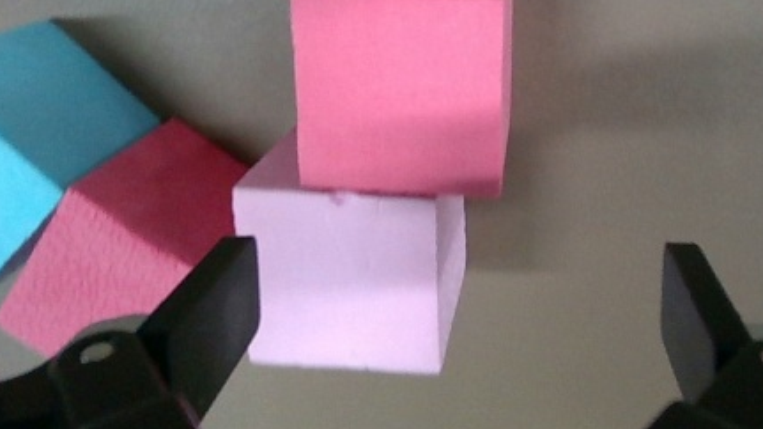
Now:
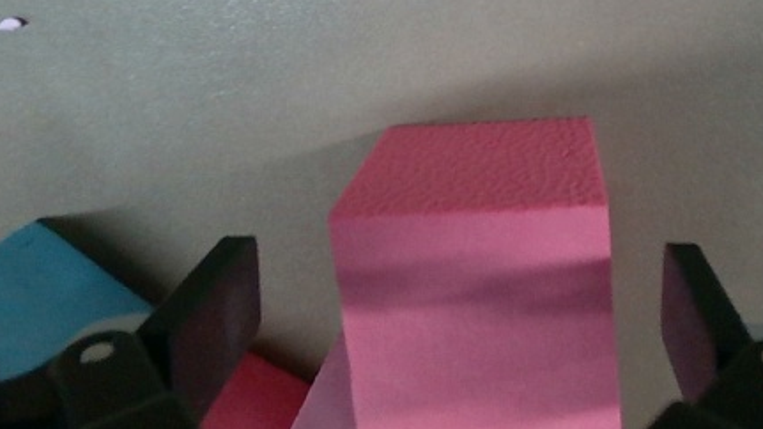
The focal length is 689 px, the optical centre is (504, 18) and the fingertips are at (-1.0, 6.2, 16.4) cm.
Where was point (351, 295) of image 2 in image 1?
[302, 55]
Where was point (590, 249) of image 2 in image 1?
[488, 30]
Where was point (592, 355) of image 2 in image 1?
[482, 132]
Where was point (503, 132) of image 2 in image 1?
out of view
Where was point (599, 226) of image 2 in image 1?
[495, 12]
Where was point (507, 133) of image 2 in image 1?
out of view
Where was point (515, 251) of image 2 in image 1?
[433, 28]
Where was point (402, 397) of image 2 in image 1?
[333, 140]
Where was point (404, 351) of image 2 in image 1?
[340, 105]
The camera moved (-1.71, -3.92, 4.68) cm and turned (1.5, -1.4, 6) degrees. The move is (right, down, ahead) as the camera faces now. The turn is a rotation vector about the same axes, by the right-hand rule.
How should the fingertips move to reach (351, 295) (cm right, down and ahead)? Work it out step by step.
Same point in image 1: (302, 55)
Lens distortion: small
Corrected for the turn = (302, 55) rotated by (-1.5, 1.4, -6) degrees = (326, 93)
Disparity in y = 93 − 295 = -202 px
Pixels from centre = 93 − 18 = 75 px
Depth = (focal length × move down − pixels from centre × move ahead) / disparity = (689 × (-3.92) − 75 × 4.68) / (-202) = (-2700.88 − 351) / (-202) = -3051.88 / (-202) = 15.1 cm
Right of the camera = (x − centre x) × depth / focal length = (351 − 504) × 15.1 / 689 = -3.4 cm
Down from the camera = (y − centre y) × depth / focal length = (295 − 18) × 15.1 / 689 = 6.1 cm
Offset = (right, down, depth) − fingertips = (-3.4, 6.1, 15.1) − (-1.0, 6.2, 16.4) = (-2.4, -0.1, -1.3) cm
If I closed now, would that point be between the fingertips? maybe
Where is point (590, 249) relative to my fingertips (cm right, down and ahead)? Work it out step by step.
Same point in image 1: (488, 30)
Lens distortion: small
Corrected for the turn = (488, 30) rotated by (-1.5, 1.4, -6) degrees = (507, 49)
Disparity in y = 49 − 249 = -200 px
Pixels from centre = 49 − 18 = 31 px
Depth = (focal length × move down − pixels from centre × move ahead) / disparity = (689 × (-3.92) − 31 × 4.68) / (-200) = (-2700.88 − 145.08) / (-200) = -2845.96 / (-200) = 14.2 cm
Right of the camera = (x − centre x) × depth / focal length = (590 − 504) × 14.2 / 689 = 1.8 cm
Down from the camera = (y − centre y) × depth / focal length = (249 − 18) × 14.2 / 689 = 4.8 cm
Offset = (right, down, depth) − fingertips = (1.8, 4.8, 14.2) − (-1.0, 6.2, 16.4) = (2.8, -1.4, -2.2) cm
If I closed now, would that point be between the fingertips? maybe
